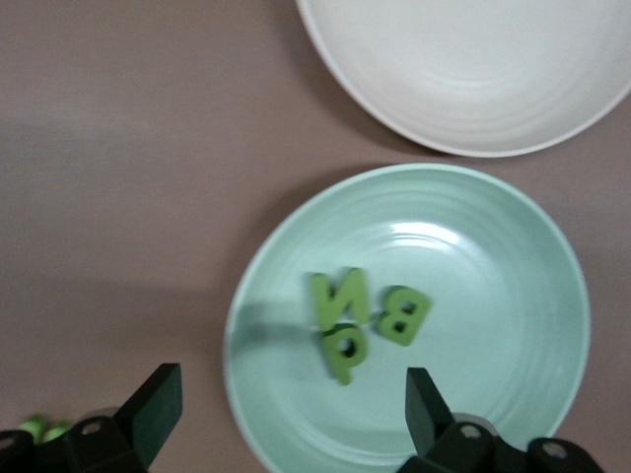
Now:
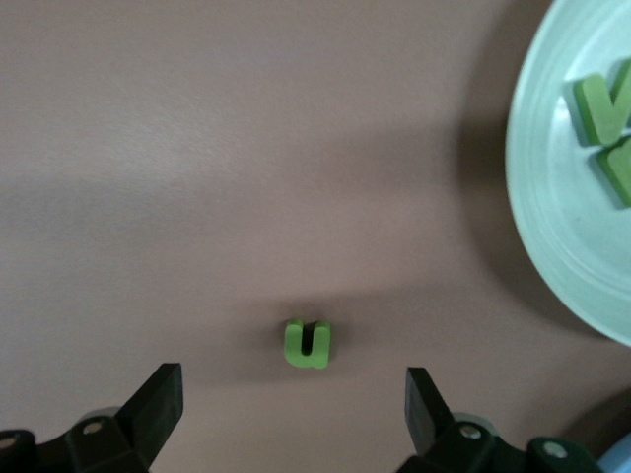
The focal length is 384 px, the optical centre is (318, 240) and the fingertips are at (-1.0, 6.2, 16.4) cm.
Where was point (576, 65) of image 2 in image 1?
[313, 262]
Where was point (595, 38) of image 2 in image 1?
[335, 245]
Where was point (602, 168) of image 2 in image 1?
[321, 345]
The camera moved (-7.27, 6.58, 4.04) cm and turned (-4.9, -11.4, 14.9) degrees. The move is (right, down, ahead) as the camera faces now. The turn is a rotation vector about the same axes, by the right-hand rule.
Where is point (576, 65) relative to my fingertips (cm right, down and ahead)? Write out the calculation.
Same point in image 1: (313, 262)
Lens distortion: small
Without the rotation = (313, 262) rotated by (4.9, 11.4, -14.9) degrees = (391, 220)
Disparity in x = 391 - 576 = -185 px
Pixels from centre = 391 - 318 = 73 px
Depth = (focal length * move right - pixels from centre * move ahead) / disparity = (384 * (-7.27) - 73 * 4.04) / (-185) = (-2791.68 - 294.92) / (-185) = -3086.6 / (-185) = 16.7 cm
Right of the camera: about 11.4 cm
Down from the camera: about -7.7 cm
Offset = (right, down, depth) - fingertips = (11.4, -7.7, 16.7) - (-1.0, 6.2, 16.4) = (12.4, -13.9, 0.3) cm
Is that point where the fingertips would close? no
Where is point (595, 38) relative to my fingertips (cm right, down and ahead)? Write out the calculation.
Same point in image 1: (335, 245)
Lens distortion: small
Without the rotation = (335, 245) rotated by (4.9, 11.4, -14.9) degrees = (409, 197)
Disparity in x = 409 - 595 = -186 px
Pixels from centre = 409 - 318 = 91 px
Depth = (focal length * move right - pixels from centre * move ahead) / disparity = (384 * (-7.27) - 91 * 4.04) / (-186) = (-2791.68 - 367.64) / (-186) = -3159.32 / (-186) = 17.0 cm
Right of the camera = (x - centre x) * depth / focal length = (595 - 318) * 17.0 / 384 = 12.3 cm
Down from the camera = (y - centre y) * depth / focal length = (38 - 240) * 17.0 / 384 = -8.9 cm
Offset = (right, down, depth) - fingertips = (12.3, -8.9, 17.0) - (-1.0, 6.2, 16.4) = (13.3, -15.1, 0.6) cm
Is that point where the fingertips would close? no
